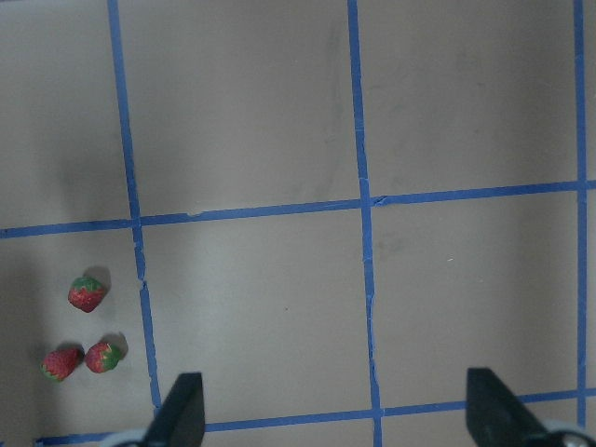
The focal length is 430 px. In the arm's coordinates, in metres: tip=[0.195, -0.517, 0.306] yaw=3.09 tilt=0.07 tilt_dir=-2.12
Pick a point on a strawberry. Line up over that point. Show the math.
Strawberry: at (59, 363)
Spot straight below the gripper: (304, 267)
Gap right in the image ≈ -0.255 m
Gap up in the image ≈ -0.090 m
Image right, in the arm's axes = (cos(yaw), sin(yaw)) = (cos(3.09), sin(3.09)) = (-0.999, 0.052)
Image up, in the arm's axes = (-sin(yaw), cos(yaw)) = (-0.052, -0.999)
Move = gap right · image right + gap up · image up = -0.255 · (-0.999, 0.052) + (-0.090) · (-0.052, -0.999) = (0.259, 0.077) m
Target = tip + move = (0.195, -0.517) + (0.259, 0.077) = (0.454, -0.440) m
Length of the move = √(0.259² + 0.077²) = 0.270 m
Lined up already (within 0.02 m)? 0.270 ≥ 0.02, so no
